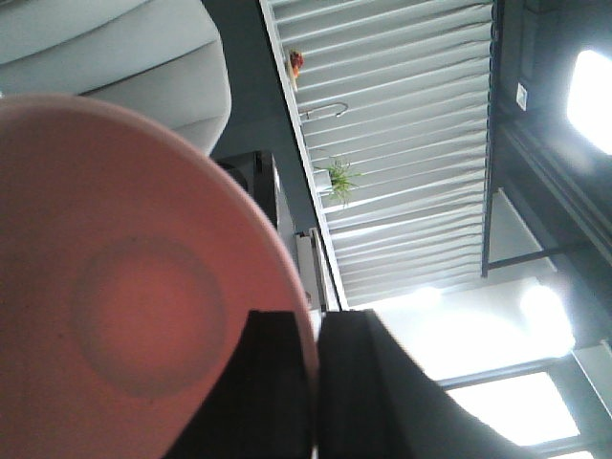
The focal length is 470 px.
**Question:** How far off is the spot at (149, 324) from whoever took this picture? (in mm)
**Answer:** 169

**Question:** How far is the spot at (82, 372) from where the picture was taken? (in mm)
**Answer:** 169

**Question:** The spot at (146, 86) is how far from the camera? (in mm)
**Answer:** 1015

